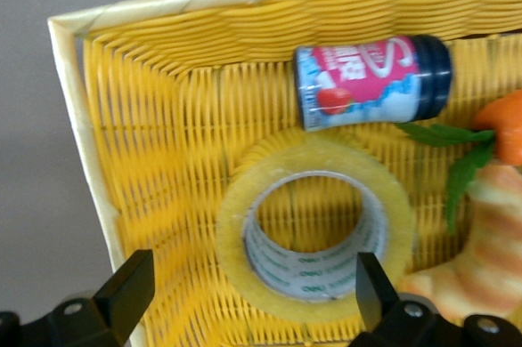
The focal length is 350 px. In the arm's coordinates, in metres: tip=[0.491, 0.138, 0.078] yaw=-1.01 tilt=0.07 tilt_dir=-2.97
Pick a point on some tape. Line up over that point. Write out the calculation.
Tape: pixel (299, 286)
Going straight down, the gripper lands at: (267, 200)
Gap right in the image ≈ 0.021 m
Gap up in the image ≈ -0.042 m
Image right, in the arm's axes = (cos(yaw), sin(yaw)) = (cos(-1.01), sin(-1.01)) = (0.532, -0.847)
Image up, in the arm's axes = (-sin(yaw), cos(yaw)) = (0.847, 0.532)
Move = gap right × image right + gap up × image up = 0.021 × (0.532, -0.847) + (-0.042) × (0.847, 0.532) = (-0.024, -0.040) m
New position = tip + move = (0.491, 0.138) + (-0.024, -0.040) = (0.467, 0.098) m
Length of the move = √((-0.024)² + (-0.040)²) = 0.047 m
Lined up to begin with (within 0.02 m)? 0.047 ≥ 0.02, so no
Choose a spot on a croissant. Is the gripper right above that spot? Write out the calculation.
Croissant: pixel (509, 258)
Going straight down, the gripper lands at: (267, 200)
Gap right in the image ≈ 0.150 m
Gap up in the image ≈ -0.026 m
Image right, in the arm's axes = (cos(yaw), sin(yaw)) = (cos(-1.01), sin(-1.01)) = (0.532, -0.847)
Image up, in the arm's axes = (-sin(yaw), cos(yaw)) = (0.847, 0.532)
Move = gap right × image right + gap up × image up = 0.150 × (0.532, -0.847) + (-0.026) × (0.847, 0.532) = (0.058, -0.141) m
New position = tip + move = (0.491, 0.138) + (0.058, -0.141) = (0.549, -0.003) m
Length of the move = √(0.058² + (-0.141)²) = 0.152 m
Lined up (within 0.02 m)? 0.152 ≥ 0.02, so no
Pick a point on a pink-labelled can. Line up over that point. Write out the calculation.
Pink-labelled can: pixel (395, 79)
Going straight down, the gripper lands at: (267, 200)
Gap right in the image ≈ 0.068 m
Gap up in the image ≈ 0.084 m
Image right, in the arm's axes = (cos(yaw), sin(yaw)) = (cos(-1.01), sin(-1.01)) = (0.532, -0.847)
Image up, in the arm's axes = (-sin(yaw), cos(yaw)) = (0.847, 0.532)
Move = gap right × image right + gap up × image up = 0.068 × (0.532, -0.847) + 0.084 × (0.847, 0.532) = (0.107, -0.013) m
New position = tip + move = (0.491, 0.138) + (0.107, -0.013) = (0.598, 0.125) m
Length of the move = √(0.107² + (-0.013)²) = 0.108 m
Lined up to begin with (within 0.02 m)? 0.108 ≥ 0.02, so no
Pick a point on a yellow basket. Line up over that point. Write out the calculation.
Yellow basket: pixel (181, 82)
Going straight down, the gripper lands at: (267, 200)
Gap right in the image ≈ -0.054 m
Gap up in the image ≈ 0.082 m
Image right, in the arm's axes = (cos(yaw), sin(yaw)) = (cos(-1.01), sin(-1.01)) = (0.532, -0.847)
Image up, in the arm's axes = (-sin(yaw), cos(yaw)) = (0.847, 0.532)
Move = gap right × image right + gap up × image up = -0.054 × (0.532, -0.847) + 0.082 × (0.847, 0.532) = (0.041, 0.089) m
New position = tip + move = (0.491, 0.138) + (0.041, 0.089) = (0.532, 0.227) m
Length of the move = √(0.041² + 0.089²) = 0.098 m
Lined up to begin with (within 0.02 m)? 0.098 ≥ 0.02, so no
